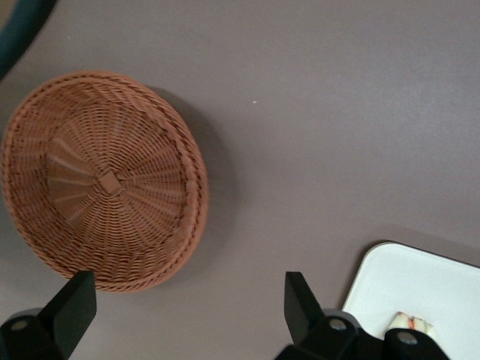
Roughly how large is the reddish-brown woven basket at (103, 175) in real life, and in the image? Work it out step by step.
True span ≈ 28.7 cm
Edges: (53, 79), (155, 284)
Span in pixels = sqrt((155 - 53)^2 + (284 - 79)^2) = 229 px
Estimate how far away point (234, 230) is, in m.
0.44
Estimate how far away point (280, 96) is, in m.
0.40
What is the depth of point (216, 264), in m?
0.46
